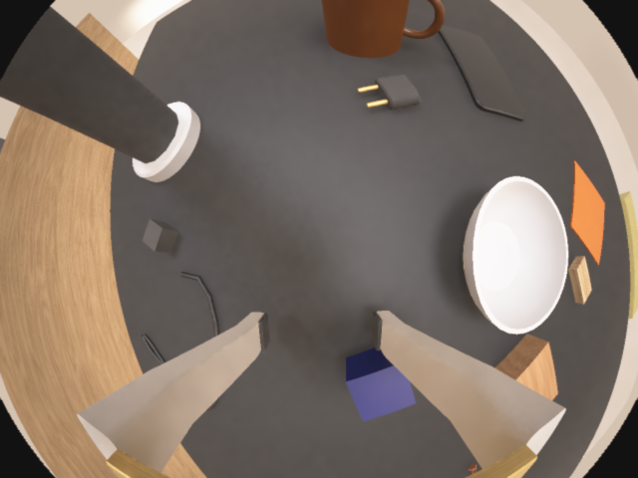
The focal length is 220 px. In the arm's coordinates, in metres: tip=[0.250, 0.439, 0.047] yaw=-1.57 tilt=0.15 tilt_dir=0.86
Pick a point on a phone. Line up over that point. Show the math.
Phone: pixel (482, 74)
Spot straight below the gripper: (323, 319)
Offset right in the image ≈ 0.182 m
Offset up in the image ≈ 0.238 m
Image right, in the arm's axes = (cos(yaw), sin(yaw)) = (cos(-1.57), sin(-1.57)) = (0.001, -1.000)
Image up, in the arm's axes = (-sin(yaw), cos(yaw)) = (1.000, 0.001)
Move = offset right × image right + offset up × image up = 0.182 × (0.001, -1.000) + 0.238 × (1.000, 0.001) = (0.238, -0.182) m
New position = tip + move = (0.250, 0.439) + (0.238, -0.182) = (0.488, 0.257) m
Length of the move = √(0.238² + (-0.182)²) = 0.300 m
Lined up before the move (within 0.02 m)? 0.300 ≥ 0.02, so no
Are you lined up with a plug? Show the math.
Plug: pixel (394, 92)
Spot straight below the gripper: (323, 319)
Offset right in the image ≈ 0.063 m
Offset up in the image ≈ 0.179 m
Image right, in the arm's axes = (cos(yaw), sin(yaw)) = (cos(-1.57), sin(-1.57)) = (0.001, -1.000)
Image up, in the arm's axes = (-sin(yaw), cos(yaw)) = (1.000, 0.001)
Move = offset right × image right + offset up × image up = 0.063 × (0.001, -1.000) + 0.179 × (1.000, 0.001) = (0.179, -0.063) m
New position = tip + move = (0.250, 0.439) + (0.179, -0.063) = (0.429, 0.376) m
Length of the move = √(0.179² + (-0.063)²) = 0.190 m
Lined up (within 0.02 m)? 0.190 ≥ 0.02, so no
